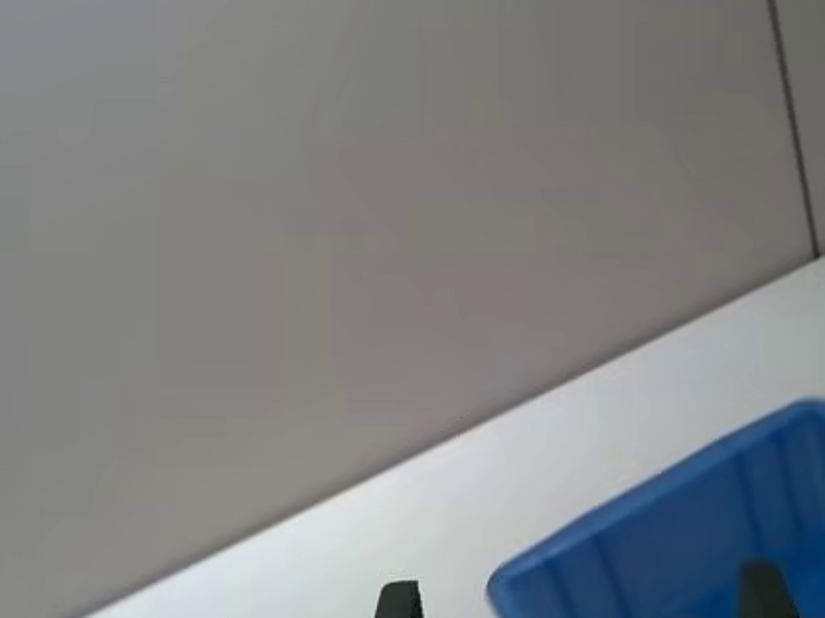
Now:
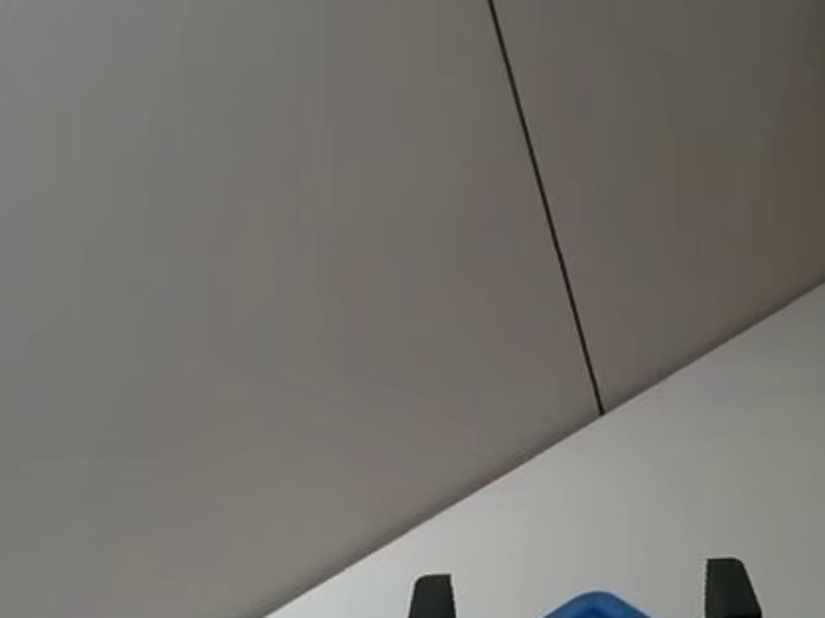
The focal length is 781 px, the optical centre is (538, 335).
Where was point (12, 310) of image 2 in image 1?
[302, 131]
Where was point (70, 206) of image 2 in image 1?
[345, 37]
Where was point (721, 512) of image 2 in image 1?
out of view
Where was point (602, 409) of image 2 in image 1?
[817, 252]
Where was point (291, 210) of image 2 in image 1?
[531, 42]
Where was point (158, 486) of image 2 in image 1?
[414, 293]
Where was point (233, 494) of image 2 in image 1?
[474, 306]
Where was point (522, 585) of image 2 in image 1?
[732, 404]
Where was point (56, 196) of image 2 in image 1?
[334, 28]
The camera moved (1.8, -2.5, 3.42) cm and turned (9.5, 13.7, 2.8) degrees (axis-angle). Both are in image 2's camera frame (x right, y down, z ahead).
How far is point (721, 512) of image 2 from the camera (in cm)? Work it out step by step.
Same point in image 1: out of view, so can't triangulate
Depth by eye ≈ 48.0 cm
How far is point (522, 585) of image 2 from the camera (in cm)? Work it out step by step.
Same point in image 1: (732, 404)
Lens distortion: small
Without the rotation = (732, 404) rotated by (-9.5, -13.7, -2.8) degrees = (550, 529)
Shift in y = 529 − 585 = -56 px
Pixels from centre = 529 − 335 = 194 px
Depth = (focal length × move down − pixels from centre × move ahead) / shift = (781 × (-2.5) − 194 × 3.42) / (-56) = (-1952.5 − 663.48) / (-56) = -2615.98 / (-56) = 46.7 cm
